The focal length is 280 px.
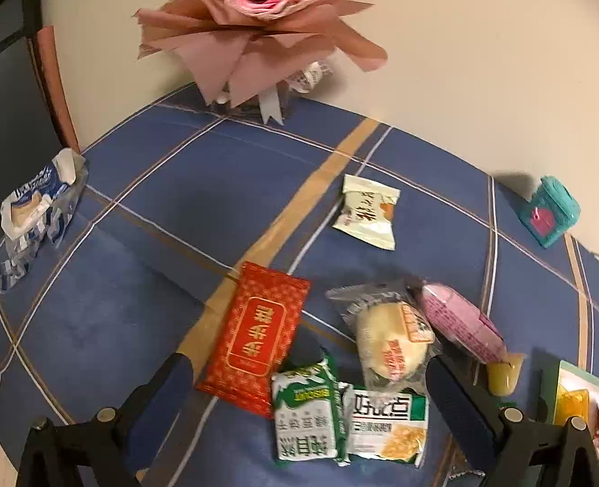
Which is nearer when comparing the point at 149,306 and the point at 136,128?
the point at 149,306

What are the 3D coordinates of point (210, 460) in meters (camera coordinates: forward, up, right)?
(0.141, -0.149, -0.064)

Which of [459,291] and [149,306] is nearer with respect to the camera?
[149,306]

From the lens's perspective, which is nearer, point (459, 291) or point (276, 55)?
point (459, 291)

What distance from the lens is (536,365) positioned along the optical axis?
7.58 inches

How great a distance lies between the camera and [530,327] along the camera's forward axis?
8.66 inches

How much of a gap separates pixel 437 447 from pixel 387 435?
0.201 ft

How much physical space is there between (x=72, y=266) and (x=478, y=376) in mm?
423

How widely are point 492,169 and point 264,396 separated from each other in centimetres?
48.3

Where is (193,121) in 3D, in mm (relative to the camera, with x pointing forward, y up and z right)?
(399, 205, -173)

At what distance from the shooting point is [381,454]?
0.442 ft

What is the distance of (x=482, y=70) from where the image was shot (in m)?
0.29

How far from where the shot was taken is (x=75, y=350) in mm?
173

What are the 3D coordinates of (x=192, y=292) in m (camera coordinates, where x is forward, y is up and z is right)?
(0.221, -0.040, -0.092)

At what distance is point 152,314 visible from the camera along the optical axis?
0.20 m

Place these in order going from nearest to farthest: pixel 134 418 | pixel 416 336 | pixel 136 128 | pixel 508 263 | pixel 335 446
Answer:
1. pixel 134 418
2. pixel 335 446
3. pixel 416 336
4. pixel 508 263
5. pixel 136 128

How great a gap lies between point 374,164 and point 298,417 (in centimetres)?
31.1

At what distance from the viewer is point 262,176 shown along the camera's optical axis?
0.32m

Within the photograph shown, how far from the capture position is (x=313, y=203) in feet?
0.96

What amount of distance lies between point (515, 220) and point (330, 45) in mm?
351

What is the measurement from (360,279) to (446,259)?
0.10 m

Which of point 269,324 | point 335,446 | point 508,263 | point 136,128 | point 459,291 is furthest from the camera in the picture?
point 136,128

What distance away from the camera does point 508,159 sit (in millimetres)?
355
